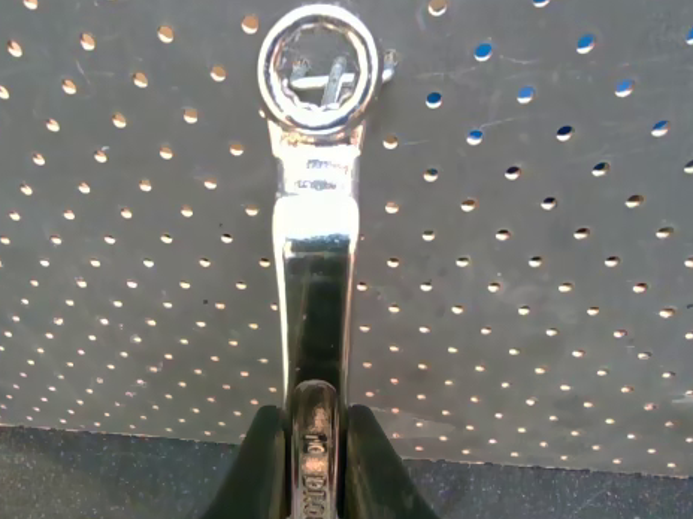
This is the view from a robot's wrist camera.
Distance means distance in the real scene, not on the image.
Work out how far point 532,123 is from point 387,258. Roughly is fine. Tell me briefly.
I'd say 69 millimeters.
Camera distance of point 387,258? Roughly is fine. Tell me briefly.
I'd estimate 190 millimeters.
What is the depth value of point 73,483? Roughly is fine. Tell me briefly.
Estimated at 293 millimeters.
Who's farther from the camera here, point 532,123 or point 389,375? Tell me briefly.
The farther one is point 389,375.
What's the depth of point 462,303 in this frame? Roughly is fine. Tell me briefly.
Around 203 millimeters.
dist point 389,375 to point 513,202? Roughly is fine. Tell me briefly.
About 109 millimeters.
Does point 171,209 lie beyond 500 millimeters of the camera?
Nope.
What is the depth value of point 513,202? Roughly is fine. Tell me briefly.
Roughly 169 millimeters.
